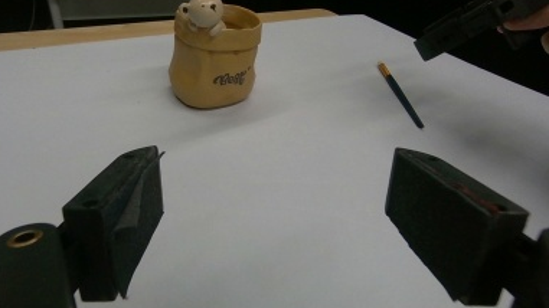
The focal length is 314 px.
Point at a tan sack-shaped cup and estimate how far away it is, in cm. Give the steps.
Location: (215, 61)
Opposite edges: (209, 108), (220, 1)
Size in the image = sqrt((220 - 209)^2 + (108 - 1)^2) = 108 px
Actual size ≈ 9.4 cm
Distance from the camera = focal length * actual size / size in the image = 314 * 9.4 / 108 = 27.3 cm
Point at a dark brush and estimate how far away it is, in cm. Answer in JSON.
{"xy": [399, 94], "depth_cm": 38.3}
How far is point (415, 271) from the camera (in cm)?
20.0
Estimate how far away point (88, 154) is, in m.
0.235
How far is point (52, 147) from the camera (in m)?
0.234
